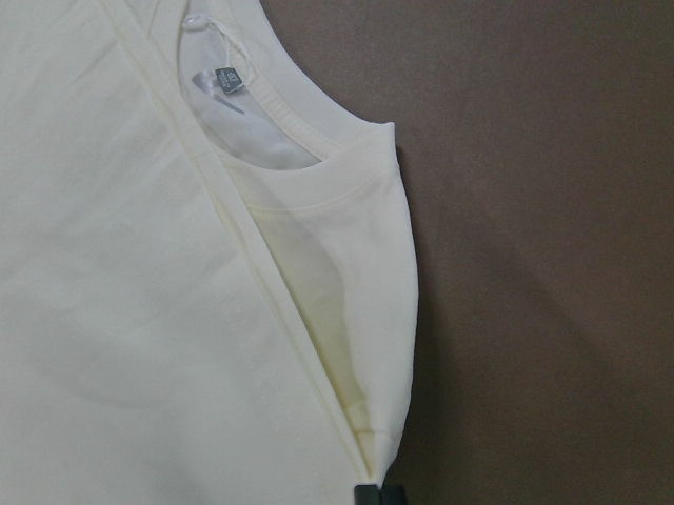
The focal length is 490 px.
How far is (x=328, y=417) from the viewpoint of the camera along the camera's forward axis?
20.2 cm

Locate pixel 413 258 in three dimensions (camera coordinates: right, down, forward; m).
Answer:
(0.033, 0.003, 0.216)

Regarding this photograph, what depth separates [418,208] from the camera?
22.4 centimetres

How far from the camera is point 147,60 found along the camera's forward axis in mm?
283

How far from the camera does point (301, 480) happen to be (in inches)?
8.05

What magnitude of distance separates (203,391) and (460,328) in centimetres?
12.5

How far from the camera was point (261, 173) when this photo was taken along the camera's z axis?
0.818ft

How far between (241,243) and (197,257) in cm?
2.5

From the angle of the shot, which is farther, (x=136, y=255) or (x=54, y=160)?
(x=54, y=160)

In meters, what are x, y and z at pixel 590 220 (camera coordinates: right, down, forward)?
(0.105, -0.013, 0.203)

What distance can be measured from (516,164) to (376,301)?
87mm

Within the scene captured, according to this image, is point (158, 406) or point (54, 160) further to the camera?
point (54, 160)

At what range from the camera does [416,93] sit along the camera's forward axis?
23.5 cm

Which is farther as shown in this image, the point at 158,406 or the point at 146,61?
the point at 146,61

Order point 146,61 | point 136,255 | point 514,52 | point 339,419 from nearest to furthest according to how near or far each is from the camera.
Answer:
point 339,419
point 514,52
point 136,255
point 146,61

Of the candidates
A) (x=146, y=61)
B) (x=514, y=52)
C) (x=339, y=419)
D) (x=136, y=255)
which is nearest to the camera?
(x=339, y=419)

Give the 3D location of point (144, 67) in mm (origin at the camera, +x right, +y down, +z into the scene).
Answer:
(-112, -106, 283)

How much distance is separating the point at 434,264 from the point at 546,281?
46 mm

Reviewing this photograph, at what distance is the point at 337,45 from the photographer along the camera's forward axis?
252mm

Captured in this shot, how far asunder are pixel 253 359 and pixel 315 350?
0.105 ft

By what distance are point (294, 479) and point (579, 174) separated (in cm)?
17.8

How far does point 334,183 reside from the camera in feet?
0.778

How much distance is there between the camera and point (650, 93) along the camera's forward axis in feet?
0.677
